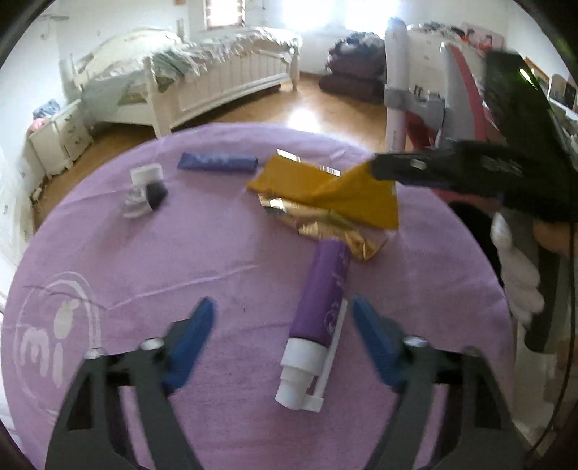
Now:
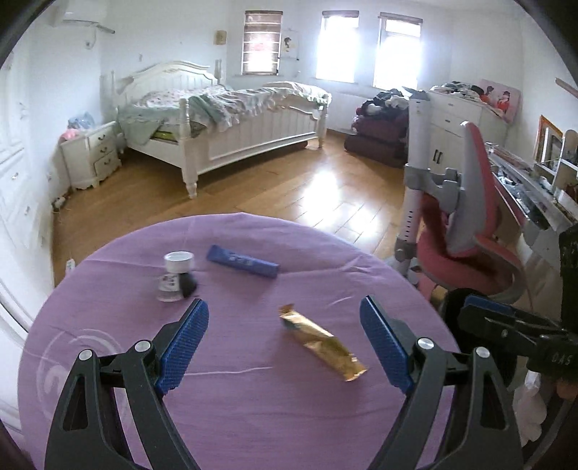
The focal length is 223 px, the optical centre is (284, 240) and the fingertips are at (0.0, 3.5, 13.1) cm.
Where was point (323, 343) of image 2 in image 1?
[320, 222]
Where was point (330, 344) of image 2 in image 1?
[330, 221]
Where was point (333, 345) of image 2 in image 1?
[333, 222]
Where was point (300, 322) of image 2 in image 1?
[288, 206]
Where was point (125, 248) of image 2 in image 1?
[94, 182]
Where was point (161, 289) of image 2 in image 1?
[127, 203]
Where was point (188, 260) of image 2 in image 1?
[155, 169]
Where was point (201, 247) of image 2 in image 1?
[171, 160]
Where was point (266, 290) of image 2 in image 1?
[245, 185]
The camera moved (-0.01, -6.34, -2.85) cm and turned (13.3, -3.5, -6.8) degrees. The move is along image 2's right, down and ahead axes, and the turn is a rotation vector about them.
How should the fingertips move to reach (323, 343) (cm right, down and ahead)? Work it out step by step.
Match in image 1: (320, 222)
Lens distortion: too large to triangulate
Depth by eye ≈ 18.9 cm
Right of the camera ≈ 3.6 cm
Down from the camera ≈ 9.5 cm
From the fingertips = (right, down, depth) - fingertips = (3.6, 9.5, 18.9) - (0.0, 3.5, 13.1) = (3.6, 6.0, 5.8) cm
If I closed now, would that point be between the fingertips? no
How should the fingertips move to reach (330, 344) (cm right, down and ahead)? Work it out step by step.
Match in image 1: (330, 221)
Lens distortion: too large to triangulate
Depth by eye ≈ 18.7 cm
Right of the camera ≈ 4.3 cm
Down from the camera ≈ 9.5 cm
From the fingertips = (right, down, depth) - fingertips = (4.3, 9.5, 18.7) - (0.0, 3.5, 13.1) = (4.3, 6.0, 5.6) cm
If I closed now, would that point be between the fingertips? no
